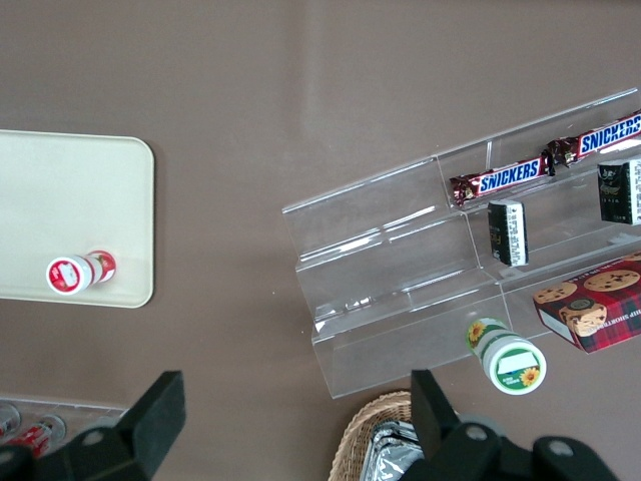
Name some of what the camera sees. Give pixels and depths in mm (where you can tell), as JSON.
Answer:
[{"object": "cream tray", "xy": [59, 190]}, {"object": "small red-lidded cup", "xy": [78, 272], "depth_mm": 529}]

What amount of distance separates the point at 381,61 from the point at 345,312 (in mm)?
363

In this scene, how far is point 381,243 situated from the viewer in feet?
1.913

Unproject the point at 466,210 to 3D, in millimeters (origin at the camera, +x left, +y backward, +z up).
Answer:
(-197, -560, 38)

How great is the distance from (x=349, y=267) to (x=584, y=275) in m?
0.294

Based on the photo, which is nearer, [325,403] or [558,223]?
[558,223]

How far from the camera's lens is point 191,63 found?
1.861ft

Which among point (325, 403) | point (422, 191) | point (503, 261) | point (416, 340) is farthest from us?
point (325, 403)

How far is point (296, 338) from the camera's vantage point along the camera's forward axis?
62.2 centimetres

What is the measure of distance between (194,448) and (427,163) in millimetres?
588

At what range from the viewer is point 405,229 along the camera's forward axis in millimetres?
582

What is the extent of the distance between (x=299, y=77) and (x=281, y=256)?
0.848 ft

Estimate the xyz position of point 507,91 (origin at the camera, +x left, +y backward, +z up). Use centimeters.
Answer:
(-25.1, -55.7, 20.3)

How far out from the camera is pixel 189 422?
65.0 cm

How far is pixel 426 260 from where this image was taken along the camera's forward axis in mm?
593

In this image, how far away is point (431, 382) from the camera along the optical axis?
0.128 metres

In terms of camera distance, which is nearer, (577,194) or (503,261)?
(503,261)

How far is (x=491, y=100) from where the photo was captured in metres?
0.558
